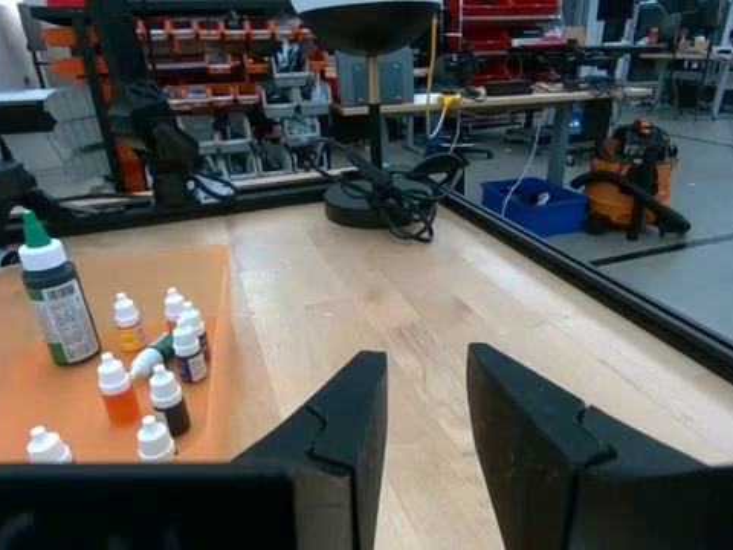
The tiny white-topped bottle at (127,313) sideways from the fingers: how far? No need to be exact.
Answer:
Best guess: 8 in to the left.
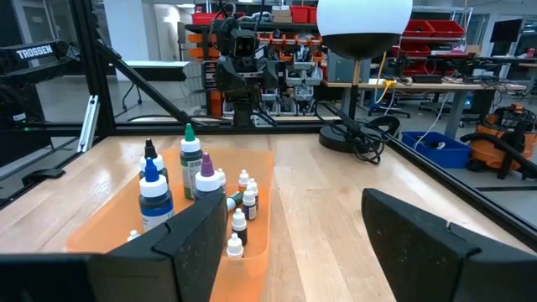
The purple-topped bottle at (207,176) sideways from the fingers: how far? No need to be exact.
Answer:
Best guess: 3 in to the left.
